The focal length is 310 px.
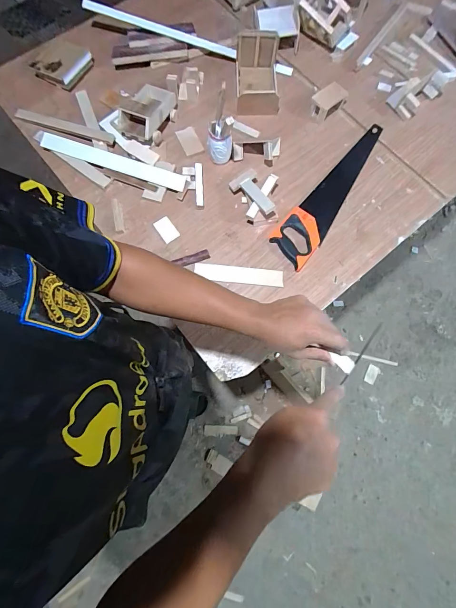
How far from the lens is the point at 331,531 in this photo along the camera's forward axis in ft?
4.159

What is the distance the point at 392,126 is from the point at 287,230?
18.68 inches

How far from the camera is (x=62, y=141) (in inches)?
32.97

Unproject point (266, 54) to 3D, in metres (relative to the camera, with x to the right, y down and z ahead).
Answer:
(0.109, -0.707, 0.876)

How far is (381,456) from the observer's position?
1.356 meters

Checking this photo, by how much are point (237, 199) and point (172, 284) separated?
0.493m

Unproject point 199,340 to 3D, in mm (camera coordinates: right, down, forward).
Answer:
(-69, 90, 754)

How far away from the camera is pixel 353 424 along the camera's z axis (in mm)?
1406

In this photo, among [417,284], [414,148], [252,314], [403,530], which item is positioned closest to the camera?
[252,314]

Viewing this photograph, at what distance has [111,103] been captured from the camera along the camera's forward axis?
0.889 meters

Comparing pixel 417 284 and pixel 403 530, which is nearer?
pixel 403 530

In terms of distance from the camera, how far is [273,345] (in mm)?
443

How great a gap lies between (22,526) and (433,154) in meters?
1.141

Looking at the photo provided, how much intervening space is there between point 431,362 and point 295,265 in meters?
1.085

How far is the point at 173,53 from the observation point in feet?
2.952

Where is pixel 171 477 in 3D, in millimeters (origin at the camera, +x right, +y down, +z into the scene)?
(-239, 736, 1306)

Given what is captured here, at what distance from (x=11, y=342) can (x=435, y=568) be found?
1.762 m

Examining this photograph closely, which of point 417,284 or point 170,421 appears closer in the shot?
point 170,421

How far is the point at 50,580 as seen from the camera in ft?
0.715

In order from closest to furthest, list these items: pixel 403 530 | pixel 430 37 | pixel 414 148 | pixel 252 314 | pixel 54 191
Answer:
1. pixel 54 191
2. pixel 252 314
3. pixel 414 148
4. pixel 430 37
5. pixel 403 530

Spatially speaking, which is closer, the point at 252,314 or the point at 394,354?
the point at 252,314

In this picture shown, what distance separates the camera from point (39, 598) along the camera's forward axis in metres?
0.213

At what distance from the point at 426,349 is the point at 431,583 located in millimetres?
937
